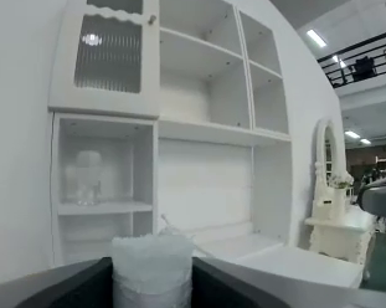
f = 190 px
Depth estimate for point 286,42, please.
150.5 cm.
How far into the scene is the short frosted white cylinder at 150,303, counting from the camera?
6.5 cm.
Would you say point 28,96 or point 279,230 is farther from the camera?
Point 279,230.
Give the depth of point 71,35 relative to the camera.
39.1 cm.
From this vantage point, how far off is point 129,72?
47.2 cm.
Where along the depth axis is point 1,51, counting from the camera?
43.6 cm.
Guess how far point 105,268 is from the lens.
6.9 cm.
